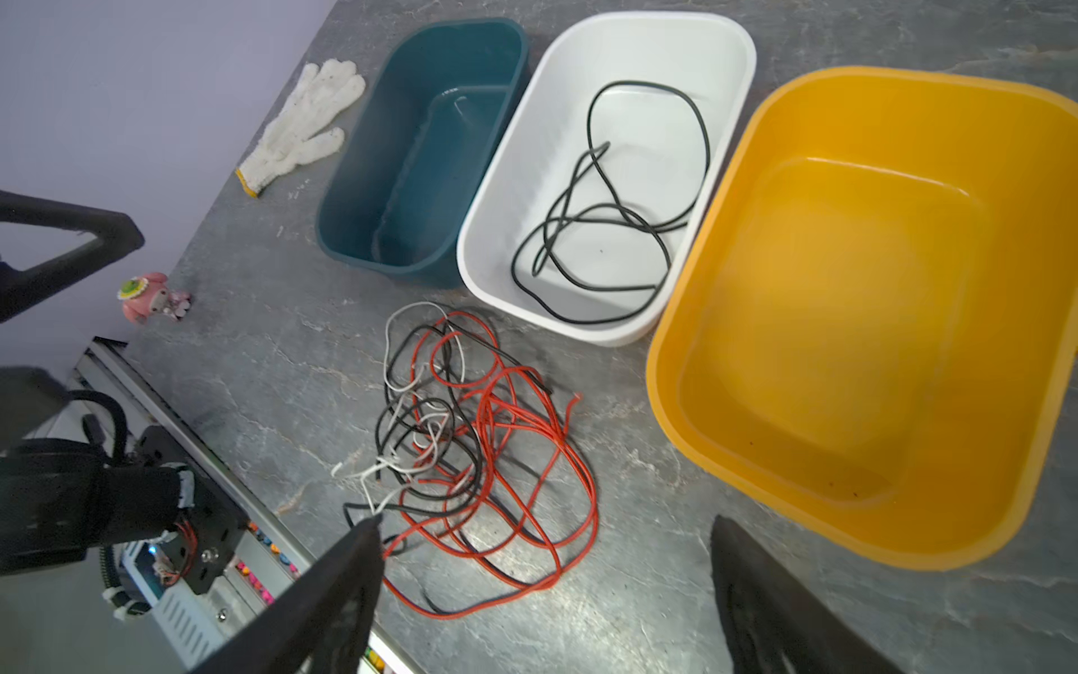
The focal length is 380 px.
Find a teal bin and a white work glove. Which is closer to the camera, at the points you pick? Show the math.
Teal bin: pixel (447, 90), depth ≈ 42.5 cm
White work glove: pixel (327, 90), depth ≈ 51.4 cm
Comparison: 42.5 < 51.4
Closer: teal bin
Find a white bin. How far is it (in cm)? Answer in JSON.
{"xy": [683, 50], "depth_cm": 29.6}
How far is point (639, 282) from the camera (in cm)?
29.9
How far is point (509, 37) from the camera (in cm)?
35.0
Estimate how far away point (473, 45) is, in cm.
37.7
